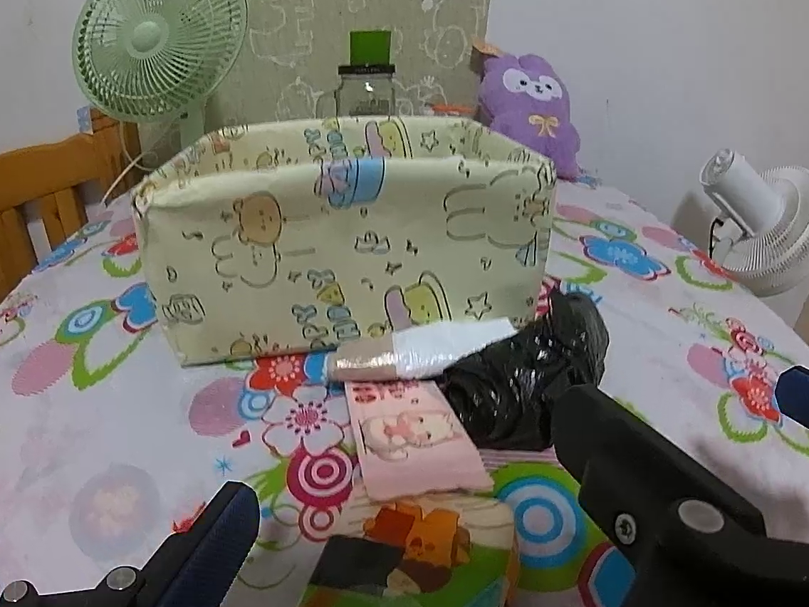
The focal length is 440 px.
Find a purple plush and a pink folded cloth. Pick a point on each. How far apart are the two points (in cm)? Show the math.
Purple plush: at (533, 102), depth ≈ 51.8 cm
Pink folded cloth: at (419, 441), depth ≈ 14.9 cm
Gap across the image ≈ 40.7 cm
Depth gap = 51.8 - 14.9 = 36.9 cm
Total distance = √(gap across the image² + depth gap²) = √(40.7² + 36.9²) = 54.9 cm
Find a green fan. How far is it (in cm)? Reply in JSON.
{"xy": [159, 53], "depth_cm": 30.4}
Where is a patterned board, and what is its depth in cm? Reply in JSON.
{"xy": [303, 41], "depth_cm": 50.7}
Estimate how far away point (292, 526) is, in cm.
14.7
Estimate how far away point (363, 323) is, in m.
0.214
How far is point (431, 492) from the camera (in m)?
0.132
